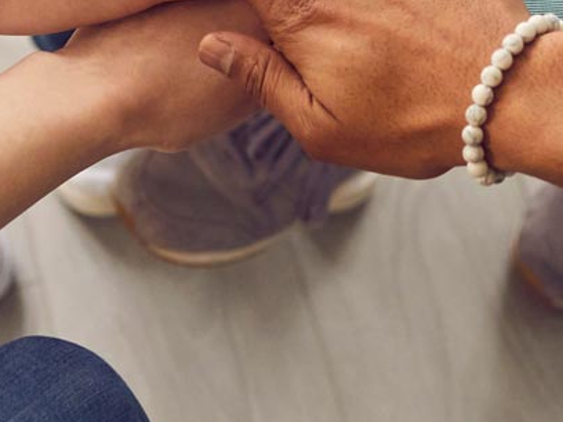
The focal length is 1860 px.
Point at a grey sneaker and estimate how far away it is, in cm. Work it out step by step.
Position in the image: (231, 195)
Endpoints: (119, 211), (373, 175)
Span in pixels = sqrt((373 - 119)**2 + (211 - 175)**2) = 257 px
True span ~ 18.7 cm
Distance from the camera = focal length * true span / span in pixels = 1860 * 18.7 / 257 = 135.3 cm
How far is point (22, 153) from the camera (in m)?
0.974
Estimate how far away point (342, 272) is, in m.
1.373
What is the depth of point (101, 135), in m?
1.005
